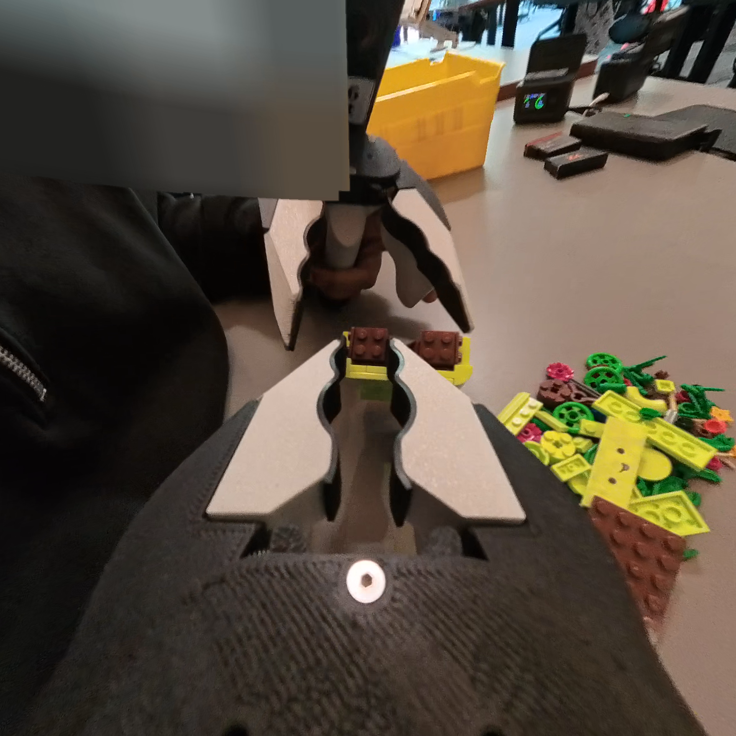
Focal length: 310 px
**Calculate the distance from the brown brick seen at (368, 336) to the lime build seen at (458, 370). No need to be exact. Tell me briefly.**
~5 cm

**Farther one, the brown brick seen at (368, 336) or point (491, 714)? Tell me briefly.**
I'd go with the brown brick seen at (368, 336).

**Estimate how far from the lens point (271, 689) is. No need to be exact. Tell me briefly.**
The camera is 4 cm from point (271, 689).

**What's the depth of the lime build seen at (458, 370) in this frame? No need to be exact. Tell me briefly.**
14 cm, roughly.

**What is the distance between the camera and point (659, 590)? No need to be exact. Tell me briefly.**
The camera is 12 cm from point (659, 590).

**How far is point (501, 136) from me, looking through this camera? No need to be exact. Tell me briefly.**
Roughly 49 cm from the viewpoint.

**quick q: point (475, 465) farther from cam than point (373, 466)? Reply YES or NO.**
NO.

